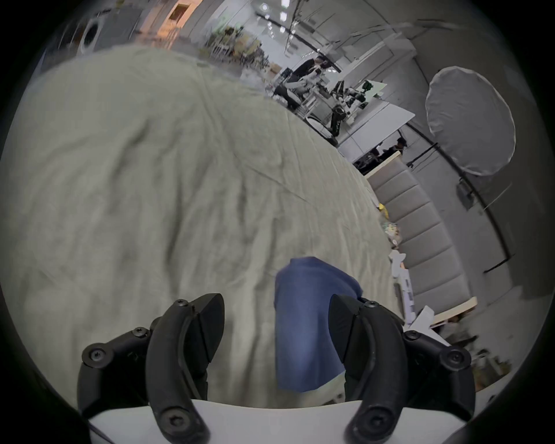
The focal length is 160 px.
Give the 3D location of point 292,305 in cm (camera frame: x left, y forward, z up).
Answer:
(-1.8, 18.2, -10.0)

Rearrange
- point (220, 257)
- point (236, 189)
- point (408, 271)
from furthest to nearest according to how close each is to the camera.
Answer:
point (408, 271) → point (236, 189) → point (220, 257)

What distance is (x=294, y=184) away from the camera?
0.353m

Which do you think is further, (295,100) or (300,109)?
(300,109)

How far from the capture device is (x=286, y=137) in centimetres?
49.4

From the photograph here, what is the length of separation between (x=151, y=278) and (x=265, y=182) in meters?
0.230

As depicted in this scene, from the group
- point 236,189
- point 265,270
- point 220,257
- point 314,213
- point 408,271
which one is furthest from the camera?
point 408,271

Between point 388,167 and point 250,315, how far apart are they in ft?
4.579

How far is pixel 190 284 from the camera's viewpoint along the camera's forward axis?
0.435 feet

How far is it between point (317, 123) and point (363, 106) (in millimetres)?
859

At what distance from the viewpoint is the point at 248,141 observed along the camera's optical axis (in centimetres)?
32.4

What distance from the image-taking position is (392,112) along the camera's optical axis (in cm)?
215.1

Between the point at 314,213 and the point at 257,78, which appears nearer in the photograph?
the point at 314,213

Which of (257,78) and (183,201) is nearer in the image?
(183,201)

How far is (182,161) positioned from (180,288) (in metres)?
0.163

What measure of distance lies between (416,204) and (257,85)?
4.266m

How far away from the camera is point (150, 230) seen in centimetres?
12.8

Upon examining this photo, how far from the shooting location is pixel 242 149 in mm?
294

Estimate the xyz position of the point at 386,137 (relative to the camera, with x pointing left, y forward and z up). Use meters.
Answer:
(-1.817, 2.126, 1.428)

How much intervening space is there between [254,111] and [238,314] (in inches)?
21.88

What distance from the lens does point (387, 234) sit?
2.575 feet

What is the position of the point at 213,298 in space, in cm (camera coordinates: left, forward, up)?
(4.4, 9.8, -5.2)

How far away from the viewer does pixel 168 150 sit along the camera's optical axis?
183 millimetres
